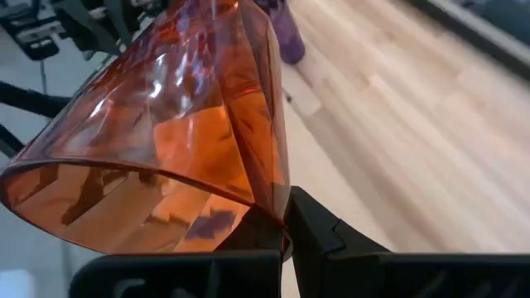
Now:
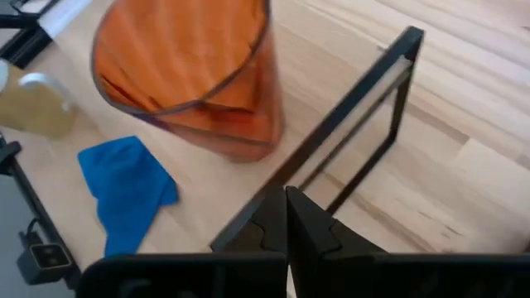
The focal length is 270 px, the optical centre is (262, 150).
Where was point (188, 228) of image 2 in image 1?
hidden
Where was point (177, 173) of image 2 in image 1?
hidden
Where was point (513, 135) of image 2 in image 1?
out of view
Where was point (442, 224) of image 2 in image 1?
out of view
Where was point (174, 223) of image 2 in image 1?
hidden
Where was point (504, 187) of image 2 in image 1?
out of view
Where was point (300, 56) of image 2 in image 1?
hidden
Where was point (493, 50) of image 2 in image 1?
out of view
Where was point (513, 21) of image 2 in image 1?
out of view
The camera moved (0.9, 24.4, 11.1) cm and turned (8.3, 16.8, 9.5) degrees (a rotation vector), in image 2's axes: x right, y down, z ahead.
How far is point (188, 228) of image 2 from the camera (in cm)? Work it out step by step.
In image 1: hidden, so can't triangulate
Depth ≈ 36.8 cm
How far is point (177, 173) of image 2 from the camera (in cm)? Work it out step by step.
In image 1: hidden, so can't triangulate
Depth ≈ 39.9 cm
